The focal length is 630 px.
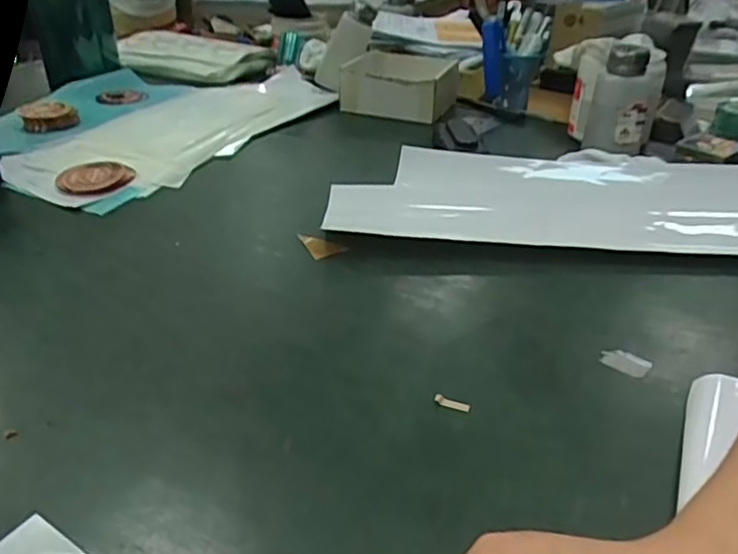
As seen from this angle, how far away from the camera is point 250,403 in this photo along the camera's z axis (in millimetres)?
375

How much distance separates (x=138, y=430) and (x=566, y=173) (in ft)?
1.519

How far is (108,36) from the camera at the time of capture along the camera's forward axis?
0.926 m

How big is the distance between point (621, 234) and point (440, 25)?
659 millimetres

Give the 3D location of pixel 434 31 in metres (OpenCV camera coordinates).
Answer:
(0.106, -0.398, 1.017)

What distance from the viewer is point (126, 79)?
921mm

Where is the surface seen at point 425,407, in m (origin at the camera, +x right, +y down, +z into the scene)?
(0.034, 0.080, 0.384)

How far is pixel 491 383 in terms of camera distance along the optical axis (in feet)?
1.305

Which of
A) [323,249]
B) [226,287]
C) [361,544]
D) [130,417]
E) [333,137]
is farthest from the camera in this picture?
[333,137]

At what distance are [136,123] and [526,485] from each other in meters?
0.652

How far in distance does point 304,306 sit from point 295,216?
13.6 centimetres

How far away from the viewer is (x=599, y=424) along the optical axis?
374 mm

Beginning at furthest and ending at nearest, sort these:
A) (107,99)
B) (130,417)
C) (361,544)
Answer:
(107,99), (130,417), (361,544)

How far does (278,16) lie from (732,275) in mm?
819

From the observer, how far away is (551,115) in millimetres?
874

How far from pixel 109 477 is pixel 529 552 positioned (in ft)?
0.736

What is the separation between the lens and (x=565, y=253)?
0.534 meters

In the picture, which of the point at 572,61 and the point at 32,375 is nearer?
the point at 32,375

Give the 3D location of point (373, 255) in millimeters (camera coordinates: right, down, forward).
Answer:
(4, -18, 533)

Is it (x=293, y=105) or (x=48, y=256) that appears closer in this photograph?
(x=48, y=256)

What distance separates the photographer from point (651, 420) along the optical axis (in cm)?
37.4

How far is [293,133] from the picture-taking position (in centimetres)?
77.0

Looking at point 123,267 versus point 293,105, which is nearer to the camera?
point 123,267
